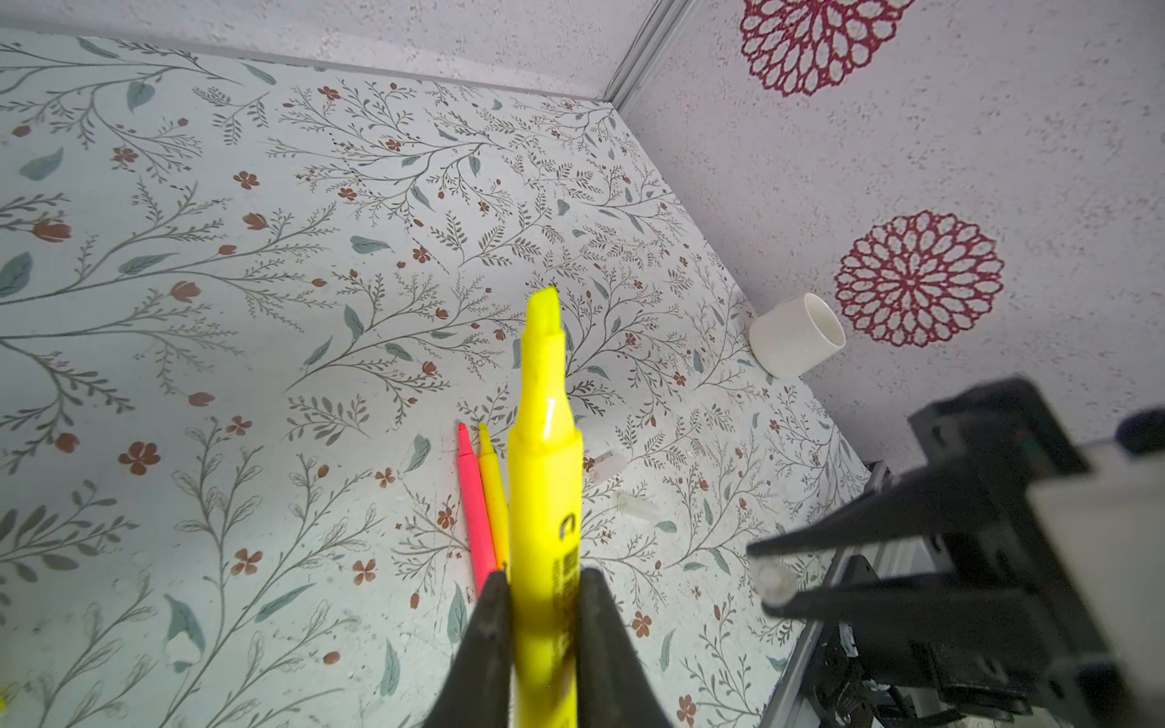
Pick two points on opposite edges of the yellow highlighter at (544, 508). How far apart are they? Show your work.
True size: about 1.4 cm
Edge pixels: (510, 508), (581, 508)
Size in pixels = 581 - 510 = 71 px
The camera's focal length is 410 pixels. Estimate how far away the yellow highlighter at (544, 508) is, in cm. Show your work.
Distance from the camera = focal length * true size / size in pixels = 410 * 1.4 / 71 = 8.1 cm
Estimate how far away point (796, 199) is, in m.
0.625
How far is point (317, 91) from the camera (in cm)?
40.7
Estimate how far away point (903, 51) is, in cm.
50.2
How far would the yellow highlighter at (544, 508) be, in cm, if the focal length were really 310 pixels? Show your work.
Distance from the camera = focal length * true size / size in pixels = 310 * 1.4 / 71 = 6.1 cm
